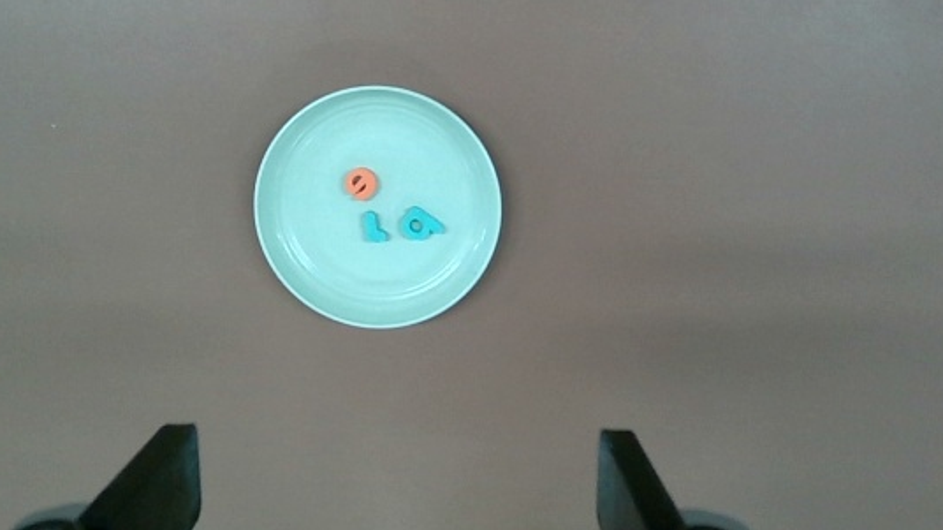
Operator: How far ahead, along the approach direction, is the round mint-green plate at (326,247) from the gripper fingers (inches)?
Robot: Approx. 16.0 inches.
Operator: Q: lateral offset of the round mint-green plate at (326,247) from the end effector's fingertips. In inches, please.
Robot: Left by 3.5 inches.
